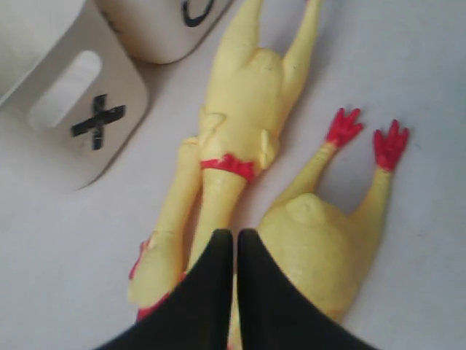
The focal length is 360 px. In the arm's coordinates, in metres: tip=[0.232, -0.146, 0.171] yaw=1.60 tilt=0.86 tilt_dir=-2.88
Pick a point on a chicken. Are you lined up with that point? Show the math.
Chicken: at (324, 248)
Spot straight below the gripper: (296, 304)
Offset right in the picture ≈ 0.028 m
Offset up in the picture ≈ 0.025 m
Picture right, in the arm's axes = (cos(yaw), sin(yaw)) = (cos(1.60), sin(1.60)) = (-0.029, 1.000)
Picture up, in the arm's axes = (-sin(yaw), cos(yaw)) = (-1.000, -0.029)
Move = offset right × picture right + offset up × picture up = 0.028 × (-0.029, 1.000) + 0.025 × (-1.000, -0.029) = (-0.026, 0.027) m
Goal = tip + move = (0.232, -0.146) + (-0.026, 0.027) = (0.206, -0.119) m
Distance to move = √((-0.026)² + 0.027²) = 0.037 m
Lined up (within 0.02 m)? 0.037 ≥ 0.02, so no
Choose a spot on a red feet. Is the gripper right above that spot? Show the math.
Red feet: at (389, 149)
Spot straight below the gripper: (296, 304)
Offset right in the picture ≈ 0.088 m
Offset up in the picture ≈ 0.118 m
Picture right, in the arm's axes = (cos(yaw), sin(yaw)) = (cos(1.60), sin(1.60)) = (-0.029, 1.000)
Picture up, in the arm's axes = (-sin(yaw), cos(yaw)) = (-1.000, -0.029)
Move = offset right × picture right + offset up × picture up = 0.088 × (-0.029, 1.000) + 0.118 × (-1.000, -0.029) = (-0.121, 0.085) m
Goal = tip + move = (0.232, -0.146) + (-0.121, 0.085) = (0.111, -0.061) m
Distance to move = √((-0.121)² + 0.085²) = 0.148 m
Lined up (within 0.02 m)? 0.148 ≥ 0.02, so no
